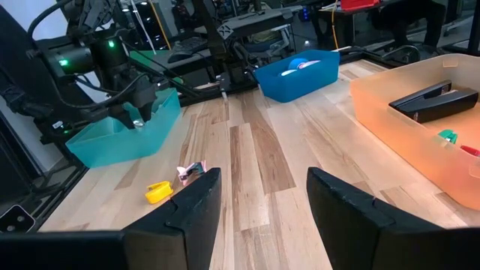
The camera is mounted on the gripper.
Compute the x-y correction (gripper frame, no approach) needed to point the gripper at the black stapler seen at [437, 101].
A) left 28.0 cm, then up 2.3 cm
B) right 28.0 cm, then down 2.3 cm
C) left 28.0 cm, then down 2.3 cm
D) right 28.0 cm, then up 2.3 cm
B) right 28.0 cm, then down 2.3 cm

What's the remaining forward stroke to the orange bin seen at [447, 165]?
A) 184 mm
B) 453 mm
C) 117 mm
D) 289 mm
C) 117 mm

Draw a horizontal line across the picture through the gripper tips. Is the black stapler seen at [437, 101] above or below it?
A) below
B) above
B) above

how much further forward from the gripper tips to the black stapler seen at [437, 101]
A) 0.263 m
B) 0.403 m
A) 0.263 m

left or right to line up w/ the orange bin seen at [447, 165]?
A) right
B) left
A) right

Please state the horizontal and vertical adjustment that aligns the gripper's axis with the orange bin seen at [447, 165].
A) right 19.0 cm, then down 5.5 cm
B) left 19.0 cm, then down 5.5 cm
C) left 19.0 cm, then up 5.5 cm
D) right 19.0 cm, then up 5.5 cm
A) right 19.0 cm, then down 5.5 cm

